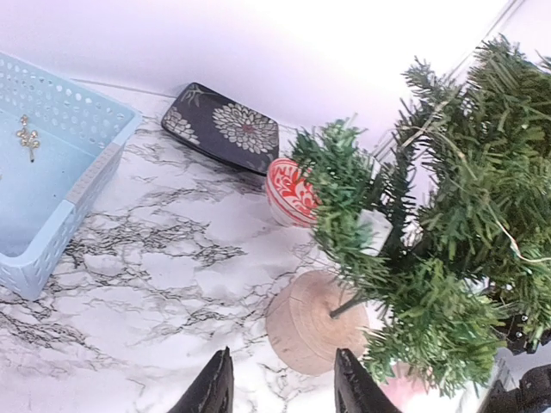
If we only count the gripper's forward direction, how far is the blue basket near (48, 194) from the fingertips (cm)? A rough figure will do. 16 cm or so.
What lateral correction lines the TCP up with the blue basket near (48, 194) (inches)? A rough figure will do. Close to 10 in left.
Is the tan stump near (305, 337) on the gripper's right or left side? Right, judging by the image.
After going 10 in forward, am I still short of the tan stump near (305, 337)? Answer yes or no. no
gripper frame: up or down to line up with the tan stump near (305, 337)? The gripper should go down.
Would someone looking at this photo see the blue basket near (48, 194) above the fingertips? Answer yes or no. Yes.
